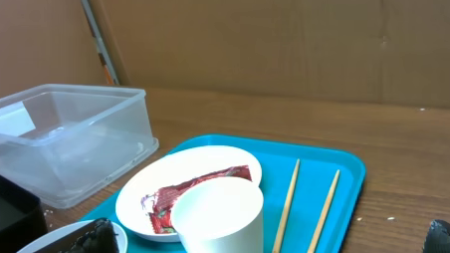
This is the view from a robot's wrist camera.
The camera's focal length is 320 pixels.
Operator: Would moving the gripper 4 in in its pointing direction leave it still before the cup at pixel <217, 209>? (yes/no)
Robot: yes
Operator: In gripper-forward terms, how far away is the plate at pixel <186, 164> from the tips?
Robot: ~13.2 in
Operator: How far does the hand need to go straight ahead to be even with the chopstick at pixel <335, 182>?
Robot: ~10.4 in
Operator: If the jaws kept going straight ahead, would they pass within 2 in of the cup at pixel <217, 209>? (yes/no)
Robot: no
